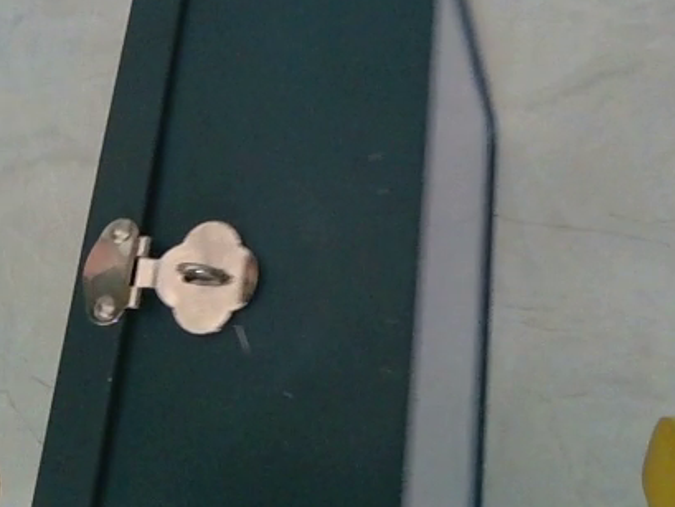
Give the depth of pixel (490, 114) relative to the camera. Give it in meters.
Close to 0.248 meters.
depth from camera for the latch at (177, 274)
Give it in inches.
It's 5.2 inches away.
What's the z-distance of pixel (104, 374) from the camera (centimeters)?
I'd estimate 13.3 centimeters.
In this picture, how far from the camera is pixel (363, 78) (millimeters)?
It's roughly 131 millimeters from the lens.
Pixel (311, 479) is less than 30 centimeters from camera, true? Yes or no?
Yes
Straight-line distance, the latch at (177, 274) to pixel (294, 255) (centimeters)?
Straight line: 2.5 centimeters.
